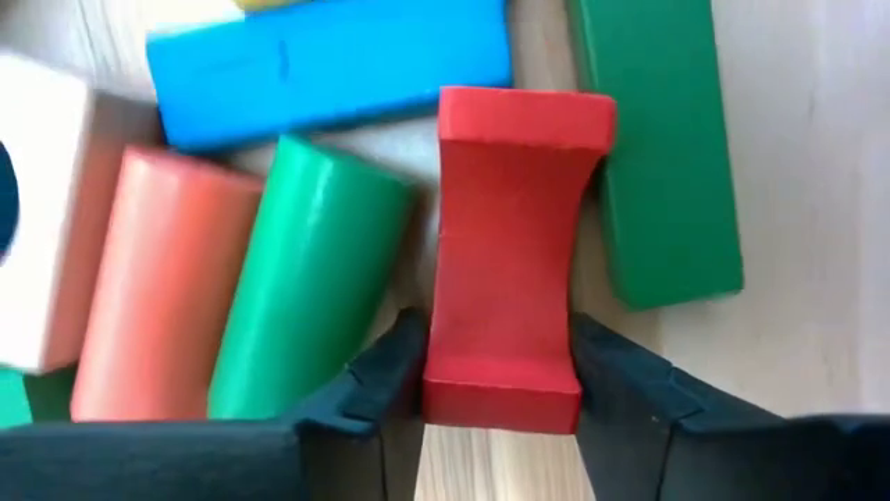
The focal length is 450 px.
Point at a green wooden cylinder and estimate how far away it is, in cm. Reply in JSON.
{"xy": [305, 279], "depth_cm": 8.5}
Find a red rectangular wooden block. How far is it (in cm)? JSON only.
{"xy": [509, 252], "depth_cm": 9.4}
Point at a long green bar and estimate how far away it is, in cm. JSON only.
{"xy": [652, 146], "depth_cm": 8.9}
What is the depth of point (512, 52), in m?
0.099
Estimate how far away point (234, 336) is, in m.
0.090
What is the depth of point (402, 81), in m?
0.091
